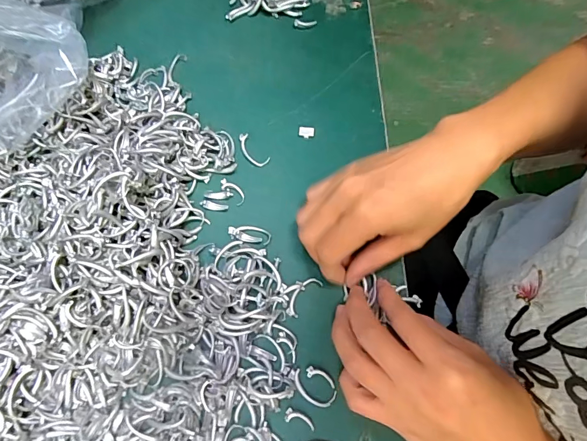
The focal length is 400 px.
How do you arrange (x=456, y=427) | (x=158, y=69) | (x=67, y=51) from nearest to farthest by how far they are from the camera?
1. (x=456, y=427)
2. (x=67, y=51)
3. (x=158, y=69)

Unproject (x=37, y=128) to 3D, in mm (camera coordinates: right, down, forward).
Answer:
(-198, -72, 306)

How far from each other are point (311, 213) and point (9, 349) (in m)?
0.203

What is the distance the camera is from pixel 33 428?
240 millimetres

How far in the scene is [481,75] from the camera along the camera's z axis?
4.124ft

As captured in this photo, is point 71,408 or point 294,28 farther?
point 294,28

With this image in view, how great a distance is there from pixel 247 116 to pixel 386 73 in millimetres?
1066

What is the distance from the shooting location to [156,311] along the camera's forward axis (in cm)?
25.2

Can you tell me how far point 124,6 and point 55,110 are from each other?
13.8 cm

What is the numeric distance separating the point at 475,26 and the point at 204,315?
150.2cm

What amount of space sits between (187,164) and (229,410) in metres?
0.175

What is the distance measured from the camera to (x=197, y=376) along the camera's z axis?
0.816 feet

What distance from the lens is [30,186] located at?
0.292 metres

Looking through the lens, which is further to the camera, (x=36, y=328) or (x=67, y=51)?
(x=67, y=51)

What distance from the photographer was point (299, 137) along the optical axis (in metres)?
0.323

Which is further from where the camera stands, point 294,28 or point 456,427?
point 294,28

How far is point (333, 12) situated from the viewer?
1.217 feet

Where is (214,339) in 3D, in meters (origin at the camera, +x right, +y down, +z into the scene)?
(-0.053, 0.079, 0.263)

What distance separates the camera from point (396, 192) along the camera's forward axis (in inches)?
9.07

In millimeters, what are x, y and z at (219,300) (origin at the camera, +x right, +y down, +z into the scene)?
(-50, 54, 267)

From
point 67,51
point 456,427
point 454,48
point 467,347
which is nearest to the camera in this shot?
point 456,427

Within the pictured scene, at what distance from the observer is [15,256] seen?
0.272m

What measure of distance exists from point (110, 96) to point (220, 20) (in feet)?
0.404
